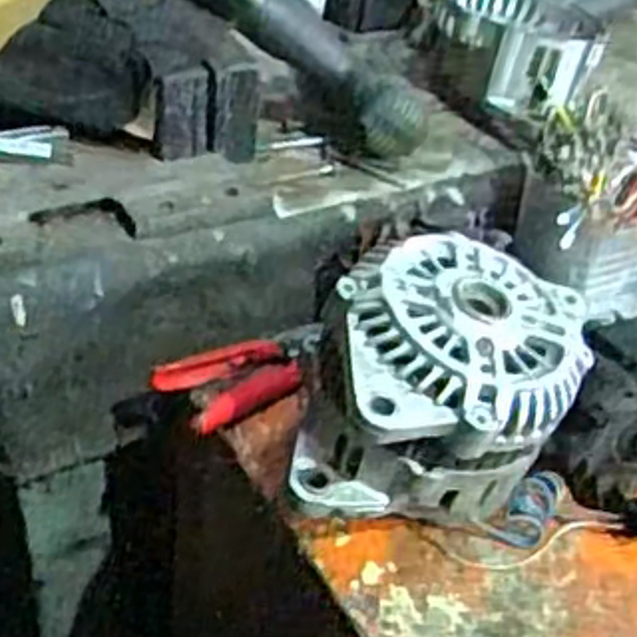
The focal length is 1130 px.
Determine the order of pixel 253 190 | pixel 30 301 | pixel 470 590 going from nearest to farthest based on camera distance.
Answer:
pixel 470 590
pixel 30 301
pixel 253 190

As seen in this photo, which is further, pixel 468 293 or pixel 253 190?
pixel 253 190

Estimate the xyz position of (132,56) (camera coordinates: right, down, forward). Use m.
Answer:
(-0.118, -0.165, 0.723)

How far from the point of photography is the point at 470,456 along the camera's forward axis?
1.894ft

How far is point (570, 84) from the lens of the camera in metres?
0.89

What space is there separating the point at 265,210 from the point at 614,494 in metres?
0.29

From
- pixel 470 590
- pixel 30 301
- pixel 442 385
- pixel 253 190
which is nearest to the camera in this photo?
pixel 442 385

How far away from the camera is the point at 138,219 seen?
28.78 inches

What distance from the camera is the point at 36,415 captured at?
28.57 inches

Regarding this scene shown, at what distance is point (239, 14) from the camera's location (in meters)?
0.78

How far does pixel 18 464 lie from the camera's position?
0.75m

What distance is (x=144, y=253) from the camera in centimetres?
72.5

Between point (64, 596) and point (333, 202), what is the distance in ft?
1.18

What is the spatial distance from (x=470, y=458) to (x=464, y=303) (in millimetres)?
83

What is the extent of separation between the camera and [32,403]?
28.26 inches

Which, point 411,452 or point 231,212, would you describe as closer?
point 411,452

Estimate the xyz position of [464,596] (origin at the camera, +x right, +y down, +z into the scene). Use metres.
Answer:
(0.081, 0.154, 0.615)

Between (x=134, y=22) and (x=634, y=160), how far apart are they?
1.204 ft

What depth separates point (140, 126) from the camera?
72.1 cm

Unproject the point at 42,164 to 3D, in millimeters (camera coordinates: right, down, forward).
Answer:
(-173, -96, 712)

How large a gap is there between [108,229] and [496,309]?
0.857ft

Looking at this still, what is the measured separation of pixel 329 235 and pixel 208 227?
0.300ft

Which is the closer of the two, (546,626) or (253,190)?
(546,626)
